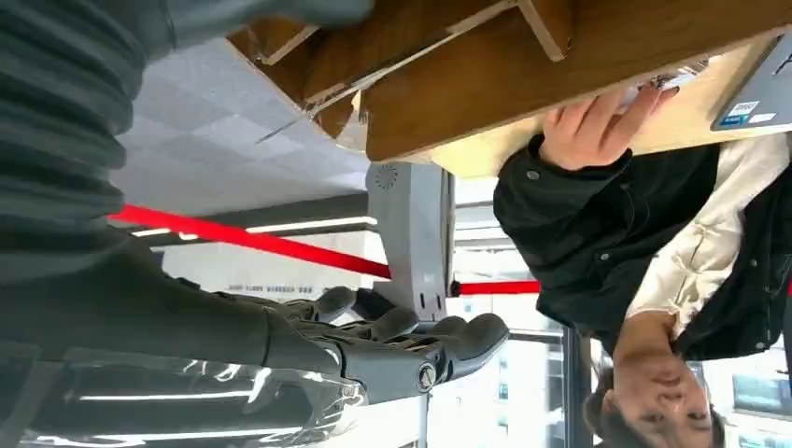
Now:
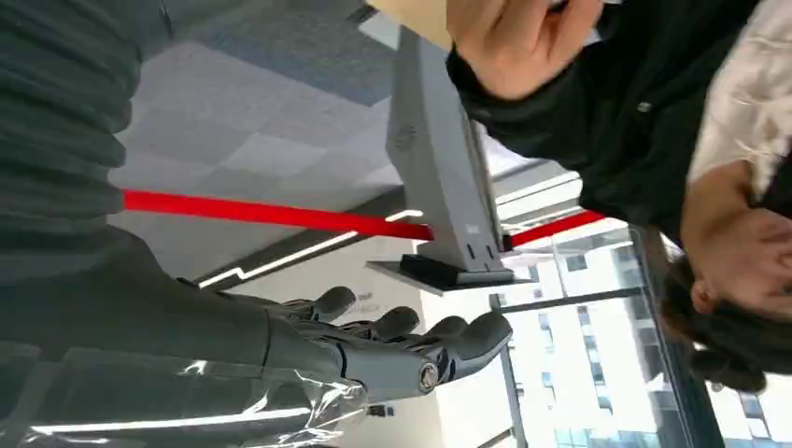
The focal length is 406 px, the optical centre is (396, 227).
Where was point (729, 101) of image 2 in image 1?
[670, 262]
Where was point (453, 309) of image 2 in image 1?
hidden
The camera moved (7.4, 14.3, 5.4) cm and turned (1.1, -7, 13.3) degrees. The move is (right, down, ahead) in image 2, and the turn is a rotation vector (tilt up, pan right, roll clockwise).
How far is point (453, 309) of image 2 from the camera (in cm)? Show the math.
In image 1: hidden, so can't triangulate
Depth ≈ 375.0 cm
